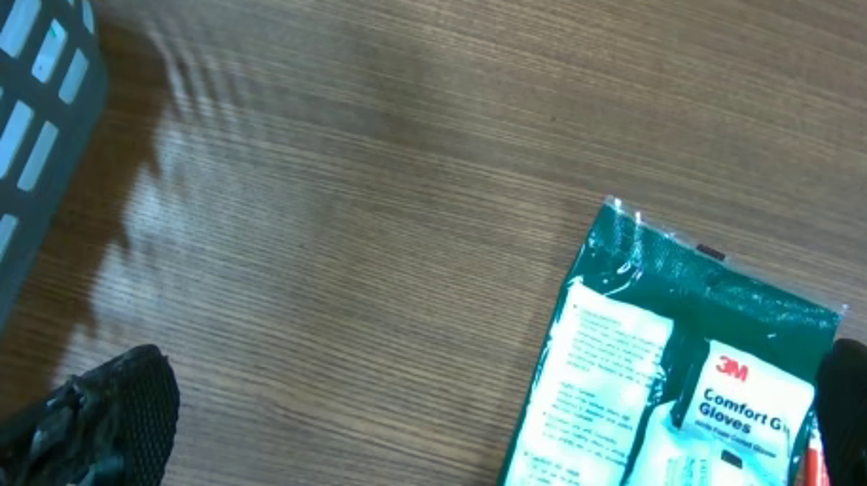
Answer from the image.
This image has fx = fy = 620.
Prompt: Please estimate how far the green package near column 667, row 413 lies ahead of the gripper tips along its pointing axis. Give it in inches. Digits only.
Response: 5.1

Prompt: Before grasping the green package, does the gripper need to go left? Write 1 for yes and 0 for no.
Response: 0

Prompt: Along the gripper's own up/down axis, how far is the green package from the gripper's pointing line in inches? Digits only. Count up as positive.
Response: -6.1

